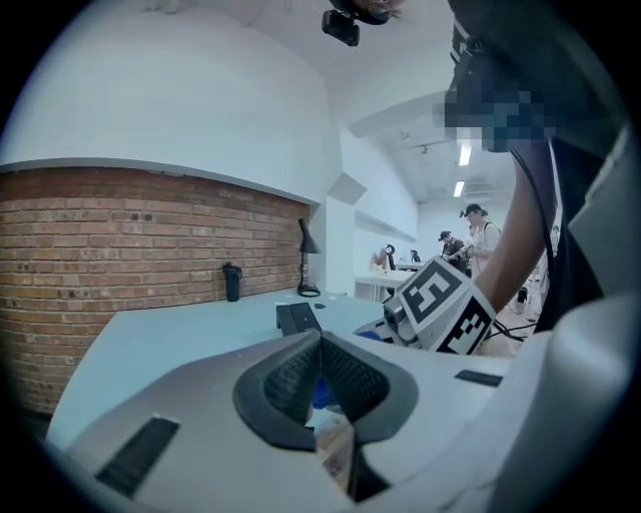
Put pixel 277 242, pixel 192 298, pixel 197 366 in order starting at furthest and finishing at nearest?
pixel 277 242 → pixel 192 298 → pixel 197 366

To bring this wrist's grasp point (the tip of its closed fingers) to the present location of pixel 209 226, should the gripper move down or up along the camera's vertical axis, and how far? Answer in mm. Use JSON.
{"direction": "up", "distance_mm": 225}

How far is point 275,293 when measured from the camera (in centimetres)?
98.1

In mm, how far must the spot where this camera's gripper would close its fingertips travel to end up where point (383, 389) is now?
61

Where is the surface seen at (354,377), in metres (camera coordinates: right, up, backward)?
(0.019, -0.066, -0.071)

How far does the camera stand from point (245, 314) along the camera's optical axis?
0.624 meters

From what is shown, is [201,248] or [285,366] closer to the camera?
[285,366]

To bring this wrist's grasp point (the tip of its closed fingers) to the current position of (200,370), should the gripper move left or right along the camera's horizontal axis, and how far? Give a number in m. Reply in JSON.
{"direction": "left", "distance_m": 0.065}

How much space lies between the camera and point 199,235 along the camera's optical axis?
2.184ft

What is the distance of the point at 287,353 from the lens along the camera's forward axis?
7.7cm

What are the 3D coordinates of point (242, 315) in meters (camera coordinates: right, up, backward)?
(-0.343, -0.253, -0.612)

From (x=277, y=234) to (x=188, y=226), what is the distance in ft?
1.827

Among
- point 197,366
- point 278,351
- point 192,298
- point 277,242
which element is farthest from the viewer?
point 277,242

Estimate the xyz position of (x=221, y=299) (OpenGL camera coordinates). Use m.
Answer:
(-0.552, -0.229, -0.755)

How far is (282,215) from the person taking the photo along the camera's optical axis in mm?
1056

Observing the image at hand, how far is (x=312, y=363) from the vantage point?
9.3cm

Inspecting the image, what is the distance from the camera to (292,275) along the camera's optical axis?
1.148 m

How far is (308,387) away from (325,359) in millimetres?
23

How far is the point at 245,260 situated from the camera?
86.9cm

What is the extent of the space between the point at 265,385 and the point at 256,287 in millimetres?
957

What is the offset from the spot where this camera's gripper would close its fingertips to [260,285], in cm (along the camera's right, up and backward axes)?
(-39.1, -11.9, -83.4)

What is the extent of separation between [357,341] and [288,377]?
48 millimetres

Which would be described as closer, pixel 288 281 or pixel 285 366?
pixel 285 366

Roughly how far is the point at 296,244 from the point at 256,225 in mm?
355

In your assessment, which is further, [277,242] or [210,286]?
[277,242]

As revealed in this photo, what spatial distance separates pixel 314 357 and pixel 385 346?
0.157ft

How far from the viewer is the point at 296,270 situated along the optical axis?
3.860 feet
